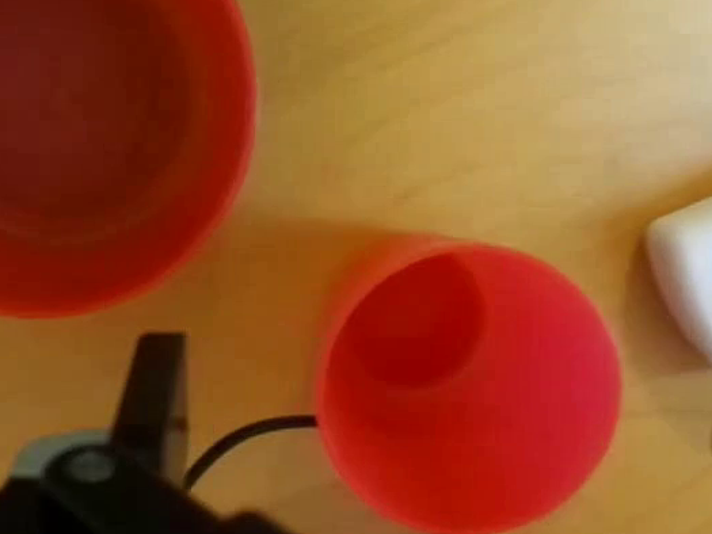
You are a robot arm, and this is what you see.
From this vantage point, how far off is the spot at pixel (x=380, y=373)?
Approximately 335 mm.
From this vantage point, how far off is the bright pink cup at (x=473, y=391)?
Approximately 328 mm.
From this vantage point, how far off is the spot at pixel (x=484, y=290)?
Approximately 332 mm.
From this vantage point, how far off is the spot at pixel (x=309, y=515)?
Approximately 344 mm.
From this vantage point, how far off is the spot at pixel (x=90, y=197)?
Approximately 307 mm.
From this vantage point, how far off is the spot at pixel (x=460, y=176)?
Approximately 327 mm.
